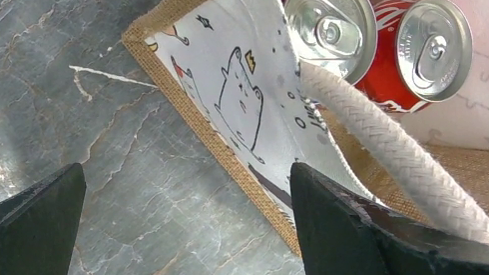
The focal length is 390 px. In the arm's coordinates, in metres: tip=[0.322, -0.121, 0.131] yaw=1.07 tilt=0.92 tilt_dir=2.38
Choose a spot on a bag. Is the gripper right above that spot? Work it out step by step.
Bag: at (212, 44)
Going straight down, the gripper lands at: (129, 146)
Error right in the picture ~ 0.019 m
Error up in the picture ~ 0.051 m
Picture right, in the arm's axes = (cos(yaw), sin(yaw)) = (cos(1.07), sin(1.07)) = (0.480, 0.877)
Picture up, in the arm's axes = (-sin(yaw), cos(yaw)) = (-0.877, 0.480)
Move = error right * picture right + error up * picture up = 0.019 * (0.480, 0.877) + 0.051 * (-0.877, 0.480) = (-0.036, 0.041) m
Goal = tip + move = (0.322, -0.121) + (-0.036, 0.041) = (0.286, -0.080) m
Length of the move = sqrt((-0.036)**2 + 0.041**2) = 0.055 m
Lined up (within 0.02 m)? 0.055 >= 0.02, so no
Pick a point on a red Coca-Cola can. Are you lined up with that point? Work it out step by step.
Red Coca-Cola can: at (420, 66)
Going straight down, the gripper lands at: (129, 146)
Error right in the picture ~ 0.125 m
Error up in the picture ~ 0.044 m
Picture right, in the arm's axes = (cos(yaw), sin(yaw)) = (cos(1.07), sin(1.07)) = (0.480, 0.877)
Picture up, in the arm's axes = (-sin(yaw), cos(yaw)) = (-0.877, 0.480)
Move = error right * picture right + error up * picture up = 0.125 * (0.480, 0.877) + 0.044 * (-0.877, 0.480) = (0.021, 0.131) m
Goal = tip + move = (0.322, -0.121) + (0.021, 0.131) = (0.343, 0.010) m
Length of the move = sqrt(0.021**2 + 0.131**2) = 0.133 m
Lined up (within 0.02 m)? 0.133 >= 0.02, so no
